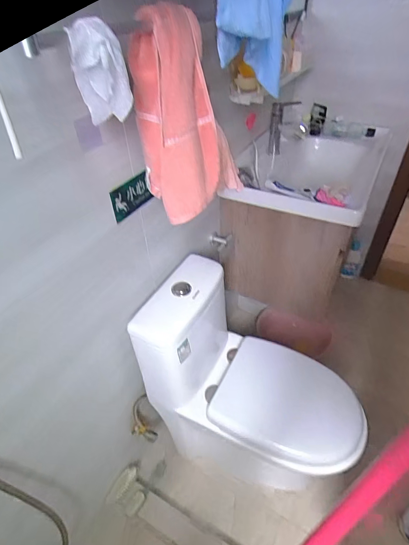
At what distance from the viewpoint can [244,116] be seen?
43.19 inches

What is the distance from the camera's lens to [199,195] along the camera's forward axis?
0.668m

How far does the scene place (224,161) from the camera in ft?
3.222

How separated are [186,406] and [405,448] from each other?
2.695 feet

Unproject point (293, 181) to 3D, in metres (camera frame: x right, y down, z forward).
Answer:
(0.401, -0.410, 1.486)

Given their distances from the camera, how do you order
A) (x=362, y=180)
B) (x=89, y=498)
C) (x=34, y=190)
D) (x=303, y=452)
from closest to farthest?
(x=34, y=190) → (x=303, y=452) → (x=89, y=498) → (x=362, y=180)

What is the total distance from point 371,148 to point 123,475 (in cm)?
168.0

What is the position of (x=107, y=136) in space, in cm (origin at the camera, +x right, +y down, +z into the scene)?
(-18.8, -26.5, 63.9)

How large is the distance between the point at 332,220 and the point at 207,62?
567 mm

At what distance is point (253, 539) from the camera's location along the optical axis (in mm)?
1049

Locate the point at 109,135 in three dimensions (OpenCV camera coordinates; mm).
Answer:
(-185, -268, 642)

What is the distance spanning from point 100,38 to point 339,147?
128.8cm

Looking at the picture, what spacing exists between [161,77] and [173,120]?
0.284ft

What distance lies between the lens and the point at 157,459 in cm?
122.6

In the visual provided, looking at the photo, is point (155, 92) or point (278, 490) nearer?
point (155, 92)

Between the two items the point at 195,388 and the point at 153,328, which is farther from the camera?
the point at 195,388

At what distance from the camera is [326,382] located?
1003 millimetres

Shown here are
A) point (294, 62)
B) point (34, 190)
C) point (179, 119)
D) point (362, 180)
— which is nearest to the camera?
point (179, 119)

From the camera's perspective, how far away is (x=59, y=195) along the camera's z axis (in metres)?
0.657

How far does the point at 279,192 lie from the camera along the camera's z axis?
3.497ft

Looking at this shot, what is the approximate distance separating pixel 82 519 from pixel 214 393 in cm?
59.6

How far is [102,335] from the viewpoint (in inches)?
35.79

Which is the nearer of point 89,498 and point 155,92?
point 155,92
